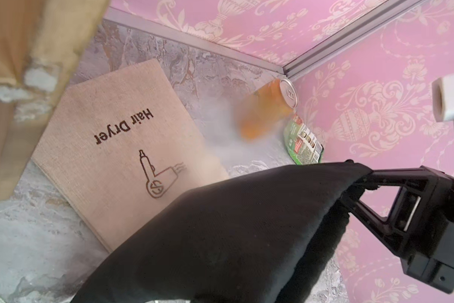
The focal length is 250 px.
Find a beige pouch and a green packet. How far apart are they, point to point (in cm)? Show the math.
Beige pouch: at (121, 153), depth ~ 32.0 cm
Green packet: at (304, 147), depth ~ 64.0 cm
Gap in the image plane ~ 30.2 cm
Depth gap = 64.0 - 32.0 = 32.0 cm
Straight-line distance = sqrt(gap in the image plane**2 + depth gap**2) = sqrt(30.2**2 + 32.0**2) = 44.0 cm
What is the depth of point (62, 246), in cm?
25.6
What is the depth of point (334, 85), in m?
0.693
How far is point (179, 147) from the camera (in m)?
0.385
